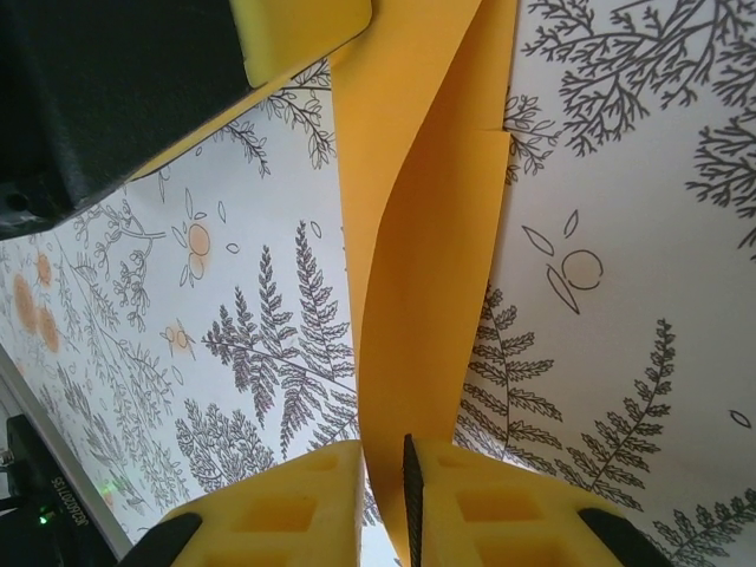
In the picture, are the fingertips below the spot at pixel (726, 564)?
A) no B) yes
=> A) no
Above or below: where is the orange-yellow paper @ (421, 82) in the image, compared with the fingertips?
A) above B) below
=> A) above
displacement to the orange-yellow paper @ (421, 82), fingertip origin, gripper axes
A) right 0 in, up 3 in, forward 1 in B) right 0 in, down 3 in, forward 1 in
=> A) right 0 in, up 3 in, forward 1 in
